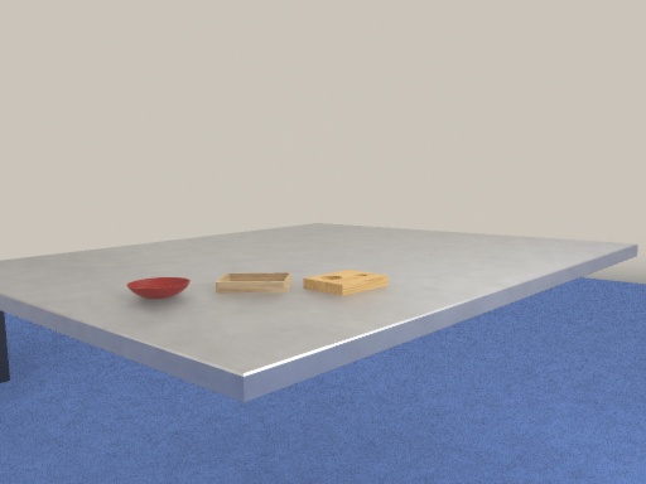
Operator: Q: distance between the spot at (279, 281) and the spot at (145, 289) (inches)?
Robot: 8.0
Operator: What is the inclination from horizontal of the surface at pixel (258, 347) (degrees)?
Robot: 0
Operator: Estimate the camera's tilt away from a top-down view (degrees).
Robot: 83
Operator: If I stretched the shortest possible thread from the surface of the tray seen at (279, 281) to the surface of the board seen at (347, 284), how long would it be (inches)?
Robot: 0.9
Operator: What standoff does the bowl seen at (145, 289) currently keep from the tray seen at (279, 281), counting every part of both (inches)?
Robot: 1.5
